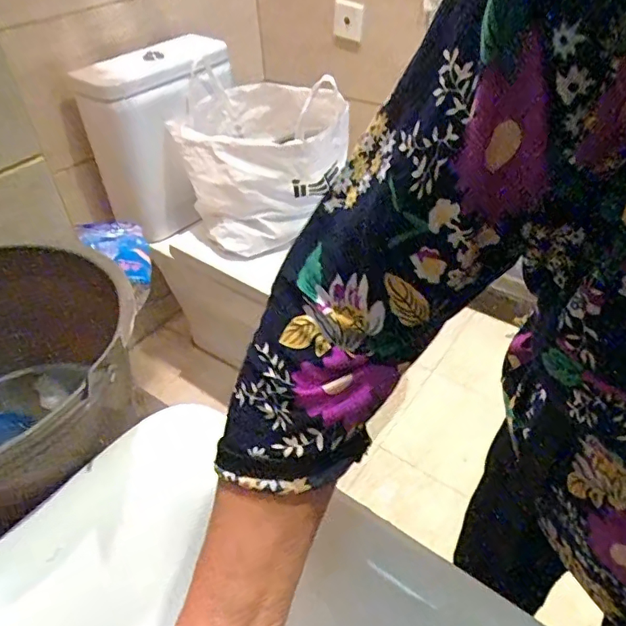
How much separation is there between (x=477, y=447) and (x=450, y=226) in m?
1.042

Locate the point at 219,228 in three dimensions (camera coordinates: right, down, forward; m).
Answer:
(-0.173, -0.157, 0.968)

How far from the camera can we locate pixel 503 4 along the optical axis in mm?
186

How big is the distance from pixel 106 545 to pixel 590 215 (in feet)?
1.188

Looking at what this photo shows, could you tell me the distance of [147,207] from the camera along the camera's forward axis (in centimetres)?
106.2

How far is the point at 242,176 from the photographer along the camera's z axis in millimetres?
895

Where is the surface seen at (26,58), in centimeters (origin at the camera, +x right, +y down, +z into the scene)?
(-33.2, -29.5, 60.5)

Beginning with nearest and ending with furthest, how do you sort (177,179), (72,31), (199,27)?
(72,31)
(199,27)
(177,179)

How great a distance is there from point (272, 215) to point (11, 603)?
0.744 meters

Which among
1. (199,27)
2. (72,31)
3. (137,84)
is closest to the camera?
(72,31)

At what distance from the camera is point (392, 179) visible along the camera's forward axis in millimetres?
240

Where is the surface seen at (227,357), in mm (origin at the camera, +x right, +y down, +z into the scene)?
(-224, 117, 1374)

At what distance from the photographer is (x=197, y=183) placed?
35.52 inches

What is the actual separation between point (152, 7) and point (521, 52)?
652 millimetres

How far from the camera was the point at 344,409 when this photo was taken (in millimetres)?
272

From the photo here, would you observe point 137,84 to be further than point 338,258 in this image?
Yes

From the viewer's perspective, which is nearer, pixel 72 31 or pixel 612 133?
pixel 612 133

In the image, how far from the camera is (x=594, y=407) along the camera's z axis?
262 mm

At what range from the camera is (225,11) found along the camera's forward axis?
91.2 cm

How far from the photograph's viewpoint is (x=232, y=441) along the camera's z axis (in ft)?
0.895

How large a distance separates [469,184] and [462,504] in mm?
1058

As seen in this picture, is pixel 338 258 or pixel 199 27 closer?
pixel 338 258

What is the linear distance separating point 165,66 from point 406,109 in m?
0.674
